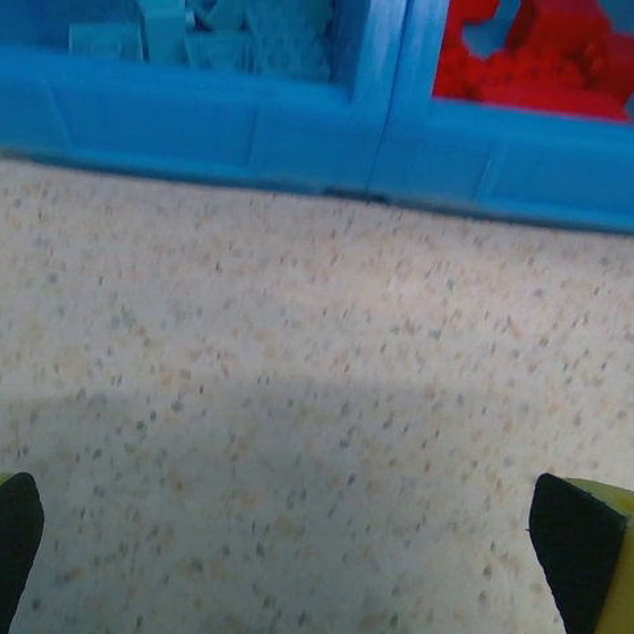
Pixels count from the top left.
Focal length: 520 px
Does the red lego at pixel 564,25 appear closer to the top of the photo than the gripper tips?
yes
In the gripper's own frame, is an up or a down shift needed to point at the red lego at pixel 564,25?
up
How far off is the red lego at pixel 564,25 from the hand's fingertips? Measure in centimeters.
29.2 centimeters
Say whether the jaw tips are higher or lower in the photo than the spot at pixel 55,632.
higher
